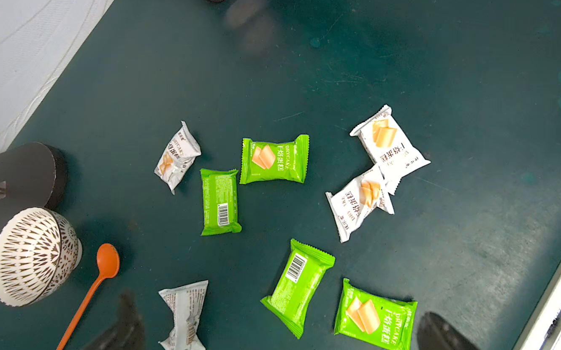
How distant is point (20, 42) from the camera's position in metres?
0.43

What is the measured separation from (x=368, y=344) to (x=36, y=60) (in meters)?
0.61

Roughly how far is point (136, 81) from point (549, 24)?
1.784ft

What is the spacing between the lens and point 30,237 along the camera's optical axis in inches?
14.98

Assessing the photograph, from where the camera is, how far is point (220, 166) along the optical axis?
379mm

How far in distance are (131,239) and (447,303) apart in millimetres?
385

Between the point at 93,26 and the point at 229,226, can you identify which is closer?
the point at 229,226

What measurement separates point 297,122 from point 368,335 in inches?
9.23

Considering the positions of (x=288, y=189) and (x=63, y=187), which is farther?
(x=63, y=187)

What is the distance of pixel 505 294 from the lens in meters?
0.27

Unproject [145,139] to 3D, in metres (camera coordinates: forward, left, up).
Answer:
(0.420, 0.199, 0.050)

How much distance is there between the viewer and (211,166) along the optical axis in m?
0.38

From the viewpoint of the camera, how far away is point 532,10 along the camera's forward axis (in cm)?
31.4

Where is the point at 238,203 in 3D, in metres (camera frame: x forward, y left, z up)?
(0.361, 0.054, -0.034)

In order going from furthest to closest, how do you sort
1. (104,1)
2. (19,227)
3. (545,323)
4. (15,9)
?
(104,1) > (15,9) > (19,227) > (545,323)

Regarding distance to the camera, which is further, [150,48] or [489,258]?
[150,48]

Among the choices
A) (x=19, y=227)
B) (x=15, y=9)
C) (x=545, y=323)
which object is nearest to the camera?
(x=545, y=323)

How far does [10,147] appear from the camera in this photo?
486 mm

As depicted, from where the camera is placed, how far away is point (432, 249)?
296 millimetres

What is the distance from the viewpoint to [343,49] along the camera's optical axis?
1.200 ft

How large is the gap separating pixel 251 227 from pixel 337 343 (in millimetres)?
150

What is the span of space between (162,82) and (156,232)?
21.2 cm

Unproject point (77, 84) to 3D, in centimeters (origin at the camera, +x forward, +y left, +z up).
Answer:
(47.9, 34.3, 14.4)
